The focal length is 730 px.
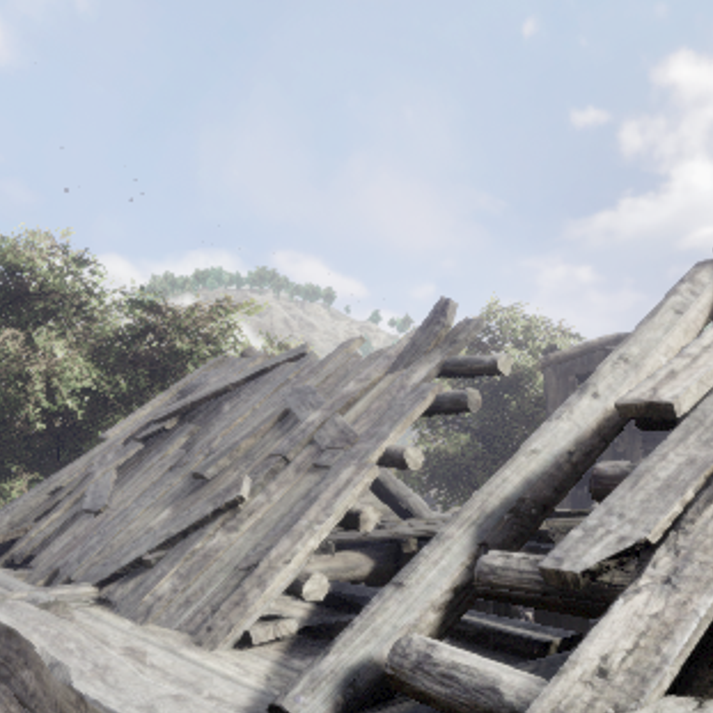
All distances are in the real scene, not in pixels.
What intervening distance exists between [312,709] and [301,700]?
0.07 m

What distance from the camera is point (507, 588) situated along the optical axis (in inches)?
126

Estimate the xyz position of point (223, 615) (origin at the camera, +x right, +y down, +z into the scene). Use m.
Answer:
(-0.98, 1.99, 5.72)

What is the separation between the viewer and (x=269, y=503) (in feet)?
23.2

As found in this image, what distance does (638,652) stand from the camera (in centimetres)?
231

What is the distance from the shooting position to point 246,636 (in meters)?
5.45

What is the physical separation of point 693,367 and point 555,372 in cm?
1728

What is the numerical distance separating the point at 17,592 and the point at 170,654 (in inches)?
101

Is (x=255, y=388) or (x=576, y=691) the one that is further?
(x=255, y=388)

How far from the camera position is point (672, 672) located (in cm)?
219

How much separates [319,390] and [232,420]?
1.42 meters

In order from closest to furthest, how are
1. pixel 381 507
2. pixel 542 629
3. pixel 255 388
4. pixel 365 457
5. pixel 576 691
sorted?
pixel 576 691 → pixel 542 629 → pixel 365 457 → pixel 255 388 → pixel 381 507

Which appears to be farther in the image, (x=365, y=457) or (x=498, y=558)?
(x=365, y=457)

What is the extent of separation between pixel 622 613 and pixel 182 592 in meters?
4.80

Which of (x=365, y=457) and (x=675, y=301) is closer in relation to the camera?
(x=675, y=301)

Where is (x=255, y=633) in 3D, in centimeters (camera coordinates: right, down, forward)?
(-70, 203, 542)

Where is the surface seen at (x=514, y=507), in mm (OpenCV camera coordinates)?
(968, 921, 4319)

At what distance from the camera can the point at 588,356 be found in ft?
67.5

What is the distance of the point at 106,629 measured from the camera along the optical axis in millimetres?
6247

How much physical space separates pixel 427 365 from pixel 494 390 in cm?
2234

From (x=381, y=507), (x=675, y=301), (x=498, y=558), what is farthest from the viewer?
(x=381, y=507)

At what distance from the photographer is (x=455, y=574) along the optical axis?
13.1 ft

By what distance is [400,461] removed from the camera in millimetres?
6652
